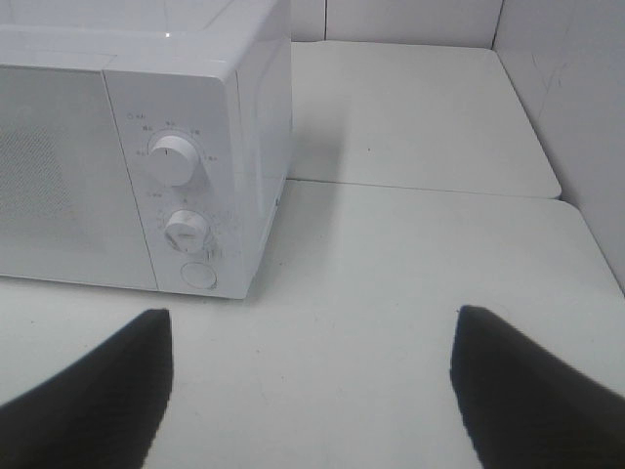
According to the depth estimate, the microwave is 38.2 cm from the camera.
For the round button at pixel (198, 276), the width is 3.5 cm.
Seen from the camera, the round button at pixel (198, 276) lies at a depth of 48.3 cm.
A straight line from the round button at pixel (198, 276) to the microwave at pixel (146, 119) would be 16.9 cm long.
